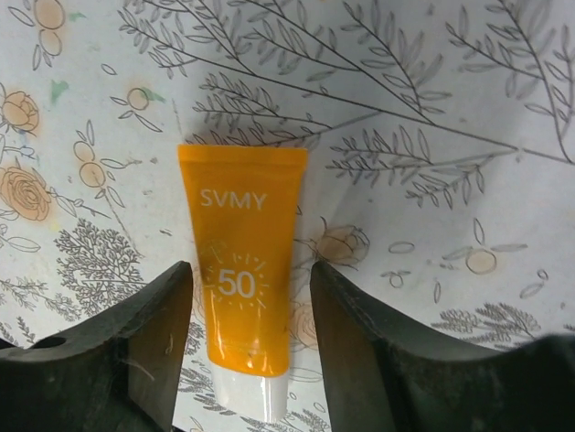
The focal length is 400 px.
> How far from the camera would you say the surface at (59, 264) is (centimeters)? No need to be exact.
Around 19 cm.
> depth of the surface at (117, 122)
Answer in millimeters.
Maybe 146 mm.
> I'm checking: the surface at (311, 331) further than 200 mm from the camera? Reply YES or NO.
NO
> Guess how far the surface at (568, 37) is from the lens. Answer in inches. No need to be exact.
The depth is 4 in.
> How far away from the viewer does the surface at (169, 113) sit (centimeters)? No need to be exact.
The camera is 14 cm from the surface at (169, 113).
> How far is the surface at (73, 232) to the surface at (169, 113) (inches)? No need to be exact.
Around 3 in.
